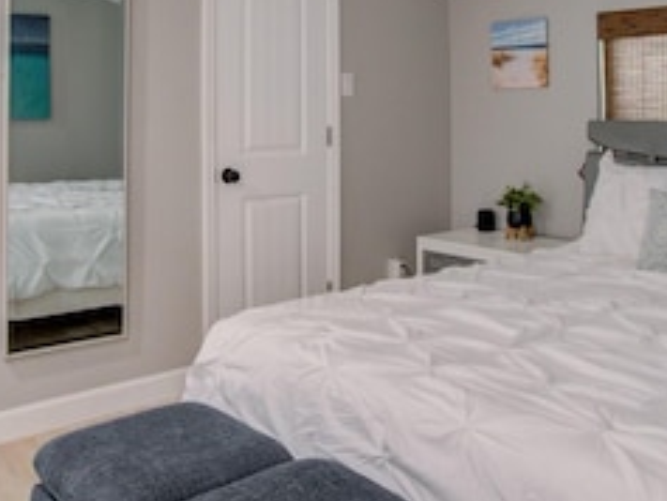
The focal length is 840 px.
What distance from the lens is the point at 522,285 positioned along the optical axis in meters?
2.97

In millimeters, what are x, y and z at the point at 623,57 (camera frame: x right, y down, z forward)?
(1360, -921, 3960)

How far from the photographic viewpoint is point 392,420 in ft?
6.46

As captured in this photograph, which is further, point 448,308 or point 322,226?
point 322,226

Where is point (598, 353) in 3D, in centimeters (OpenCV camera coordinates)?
(65, 24, 221)

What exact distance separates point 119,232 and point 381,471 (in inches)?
74.3

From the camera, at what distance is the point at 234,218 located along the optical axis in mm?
3859

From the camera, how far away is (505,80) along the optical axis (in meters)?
4.40

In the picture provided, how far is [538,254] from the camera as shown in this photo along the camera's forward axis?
3540mm

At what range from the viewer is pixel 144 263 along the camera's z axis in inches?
142

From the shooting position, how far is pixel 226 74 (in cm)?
372

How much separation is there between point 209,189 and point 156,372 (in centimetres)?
83

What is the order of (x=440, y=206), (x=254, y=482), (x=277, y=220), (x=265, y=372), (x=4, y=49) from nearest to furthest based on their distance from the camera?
(x=254, y=482), (x=265, y=372), (x=4, y=49), (x=277, y=220), (x=440, y=206)

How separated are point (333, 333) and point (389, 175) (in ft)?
7.23

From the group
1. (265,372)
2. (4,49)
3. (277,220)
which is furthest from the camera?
(277,220)

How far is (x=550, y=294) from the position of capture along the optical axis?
2.85m

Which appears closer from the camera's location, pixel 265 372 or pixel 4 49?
pixel 265 372

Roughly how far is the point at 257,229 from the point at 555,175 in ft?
5.02

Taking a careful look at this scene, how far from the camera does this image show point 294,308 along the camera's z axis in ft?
8.81

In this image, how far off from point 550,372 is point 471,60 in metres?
2.84

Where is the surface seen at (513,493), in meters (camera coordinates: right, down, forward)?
(0.34, 0.45, 1.72)

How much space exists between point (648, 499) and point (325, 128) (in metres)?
2.81

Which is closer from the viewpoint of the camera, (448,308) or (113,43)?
(448,308)
